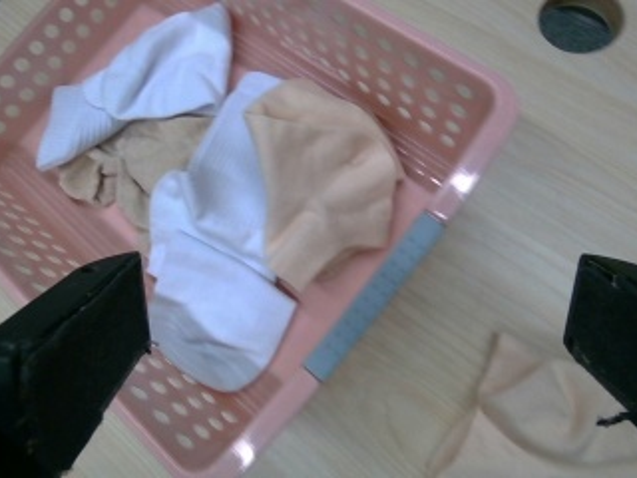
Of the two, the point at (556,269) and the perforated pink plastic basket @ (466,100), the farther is the point at (556,269).
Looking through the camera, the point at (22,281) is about 20.6 cm away.
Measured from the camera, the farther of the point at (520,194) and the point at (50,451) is the point at (520,194).
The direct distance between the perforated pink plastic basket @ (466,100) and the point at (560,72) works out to 10.8 cm.
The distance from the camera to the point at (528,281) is 24.1 cm.
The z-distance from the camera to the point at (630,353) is 7.3 cm.
